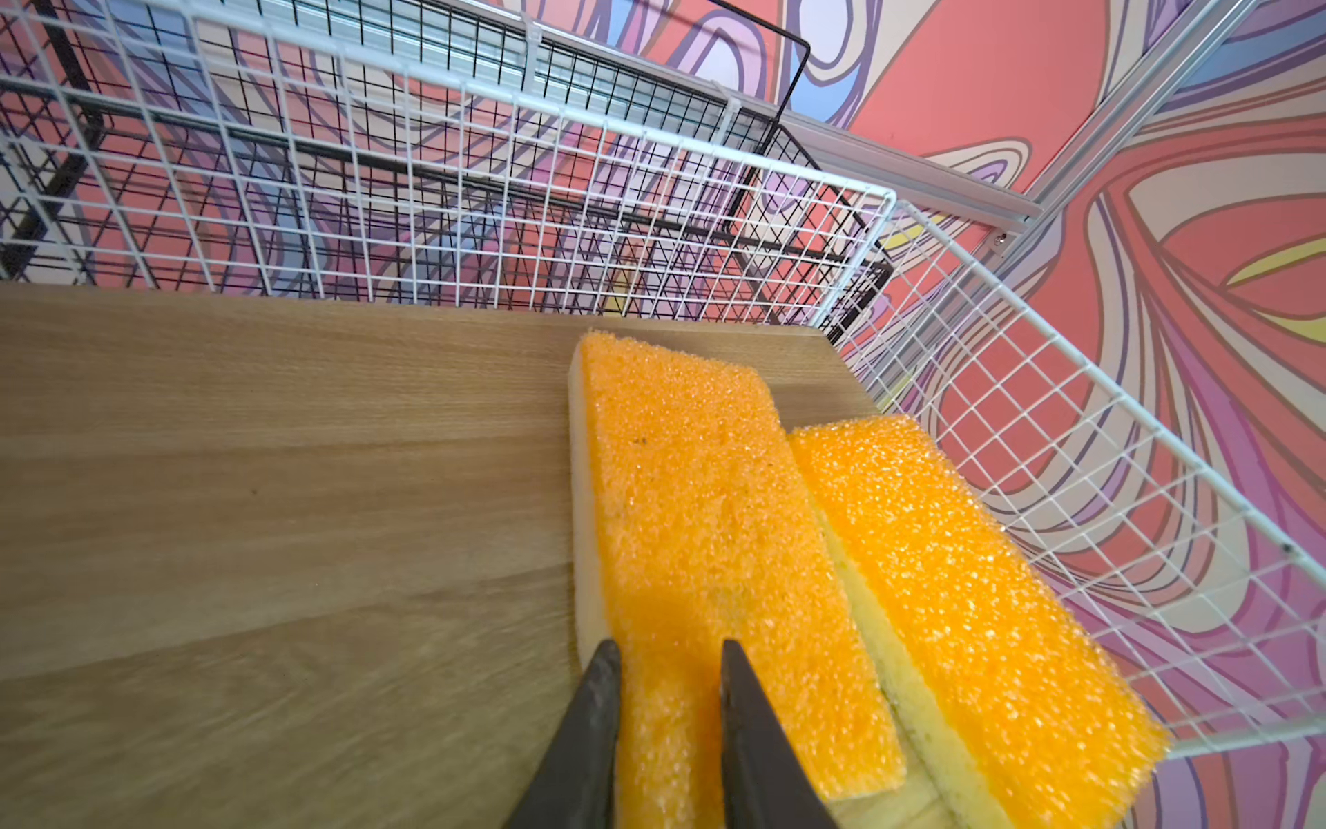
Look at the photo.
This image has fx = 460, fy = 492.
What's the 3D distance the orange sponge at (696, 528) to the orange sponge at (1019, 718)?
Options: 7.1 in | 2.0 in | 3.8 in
3.8 in

